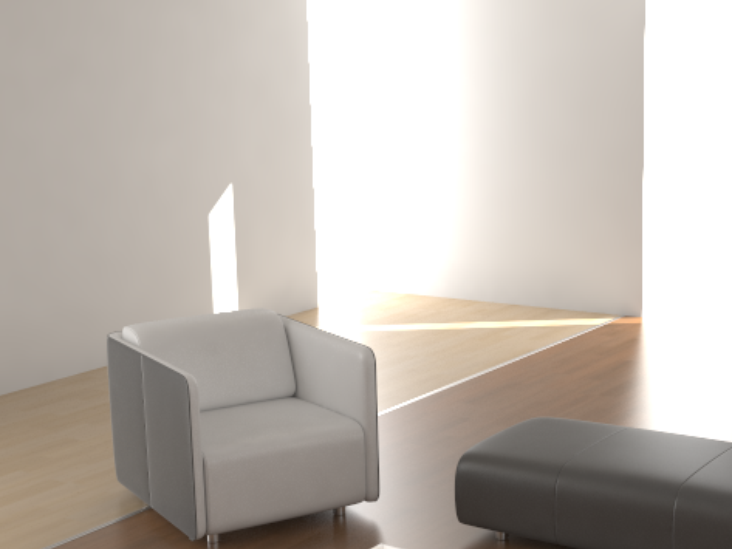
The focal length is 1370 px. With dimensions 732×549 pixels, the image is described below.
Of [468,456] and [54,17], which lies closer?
[468,456]

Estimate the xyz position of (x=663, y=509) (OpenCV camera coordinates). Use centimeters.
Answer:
(97, 77, 445)

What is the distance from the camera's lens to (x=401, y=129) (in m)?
9.69

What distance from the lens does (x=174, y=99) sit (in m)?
8.19

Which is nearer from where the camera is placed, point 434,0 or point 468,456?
point 468,456

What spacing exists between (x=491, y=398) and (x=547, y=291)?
239cm

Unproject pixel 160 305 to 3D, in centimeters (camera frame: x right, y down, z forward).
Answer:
(-122, 19, 822)

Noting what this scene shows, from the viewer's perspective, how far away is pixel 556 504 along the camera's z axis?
468 centimetres

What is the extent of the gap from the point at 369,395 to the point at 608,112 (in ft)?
13.7

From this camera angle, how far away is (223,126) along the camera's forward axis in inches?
337

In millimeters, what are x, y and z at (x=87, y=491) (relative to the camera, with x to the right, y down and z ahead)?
(-1147, 894, 5672)

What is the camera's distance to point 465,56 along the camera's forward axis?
9.30m

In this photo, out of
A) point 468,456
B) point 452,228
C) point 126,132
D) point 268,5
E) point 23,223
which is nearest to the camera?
point 468,456

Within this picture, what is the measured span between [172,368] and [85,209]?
299cm

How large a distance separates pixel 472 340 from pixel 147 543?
11.7 feet

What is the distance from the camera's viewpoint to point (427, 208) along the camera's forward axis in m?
9.66

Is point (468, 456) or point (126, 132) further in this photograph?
point (126, 132)

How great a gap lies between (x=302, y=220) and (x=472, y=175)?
3.96 feet

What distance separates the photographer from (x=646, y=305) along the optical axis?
8844 millimetres

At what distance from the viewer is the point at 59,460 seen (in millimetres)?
6113

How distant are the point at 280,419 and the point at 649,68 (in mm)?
4370

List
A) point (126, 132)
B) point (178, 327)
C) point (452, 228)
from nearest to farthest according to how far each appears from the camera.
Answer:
point (178, 327)
point (126, 132)
point (452, 228)

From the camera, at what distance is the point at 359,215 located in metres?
10.0
